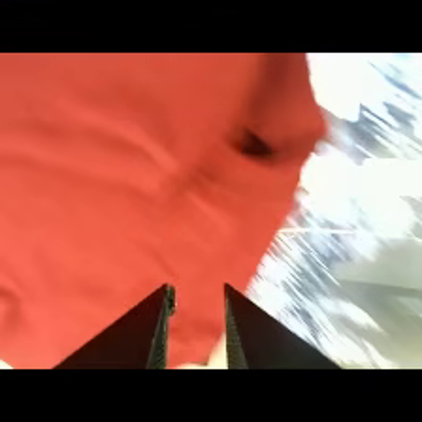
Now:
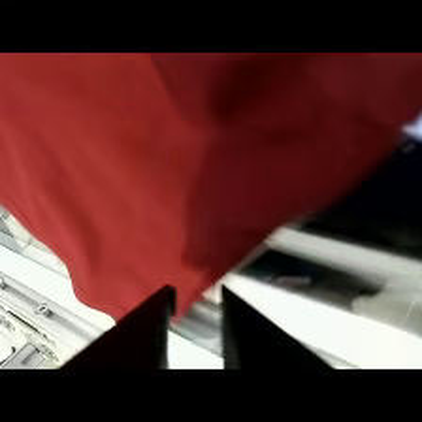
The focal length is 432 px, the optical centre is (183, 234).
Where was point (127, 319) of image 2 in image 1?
on the gripper
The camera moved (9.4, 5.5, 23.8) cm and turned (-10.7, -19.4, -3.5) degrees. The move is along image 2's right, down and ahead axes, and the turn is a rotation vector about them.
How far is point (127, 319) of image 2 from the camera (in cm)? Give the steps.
Same point in image 1: it moves with the camera, so can't triangulate
Depth by eye ≈ 13.1 cm
